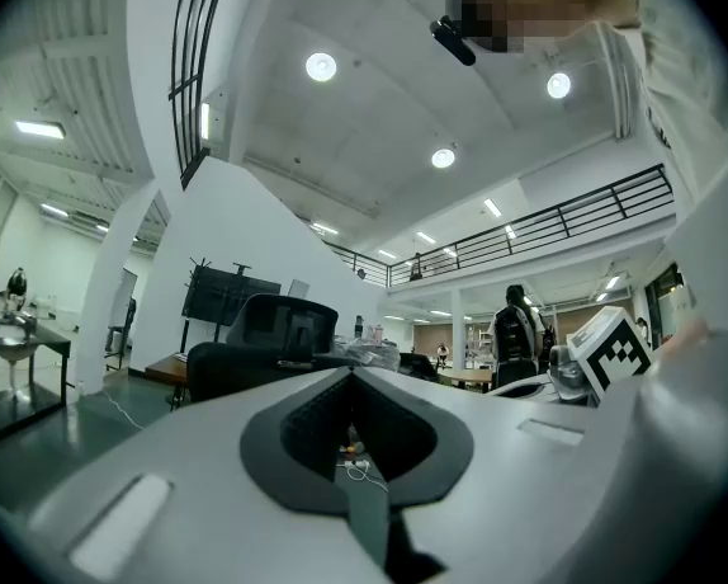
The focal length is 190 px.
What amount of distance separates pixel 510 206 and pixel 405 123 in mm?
4716

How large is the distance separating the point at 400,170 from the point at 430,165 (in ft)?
3.225

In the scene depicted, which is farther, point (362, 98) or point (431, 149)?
point (431, 149)

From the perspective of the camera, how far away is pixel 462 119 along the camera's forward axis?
3470 mm

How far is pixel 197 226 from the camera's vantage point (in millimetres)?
2105

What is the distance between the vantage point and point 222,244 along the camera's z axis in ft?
7.619

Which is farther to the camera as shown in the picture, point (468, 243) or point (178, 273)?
point (468, 243)

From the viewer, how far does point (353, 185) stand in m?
6.224

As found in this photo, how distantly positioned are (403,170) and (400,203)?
1351mm

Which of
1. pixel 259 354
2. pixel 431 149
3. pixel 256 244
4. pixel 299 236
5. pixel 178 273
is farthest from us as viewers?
pixel 431 149

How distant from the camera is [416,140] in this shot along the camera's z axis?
4.299 meters

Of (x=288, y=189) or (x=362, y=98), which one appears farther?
(x=288, y=189)

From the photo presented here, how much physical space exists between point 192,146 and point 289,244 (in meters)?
2.360

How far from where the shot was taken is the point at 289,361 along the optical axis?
1.494 ft

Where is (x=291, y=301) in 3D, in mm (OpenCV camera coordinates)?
(-202, 29, 509)

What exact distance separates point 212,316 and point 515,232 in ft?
19.766

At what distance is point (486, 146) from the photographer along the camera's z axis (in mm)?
3907

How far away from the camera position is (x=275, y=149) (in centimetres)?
465.8

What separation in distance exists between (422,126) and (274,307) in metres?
5.795

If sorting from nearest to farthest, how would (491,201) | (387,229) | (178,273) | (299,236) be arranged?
(178,273) → (299,236) → (491,201) → (387,229)

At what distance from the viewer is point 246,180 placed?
2.624 meters

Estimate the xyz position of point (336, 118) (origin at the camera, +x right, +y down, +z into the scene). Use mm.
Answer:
(-660, -4558, 3838)

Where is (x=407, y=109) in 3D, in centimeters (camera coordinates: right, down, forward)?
(117.7, -447.1, 349.0)
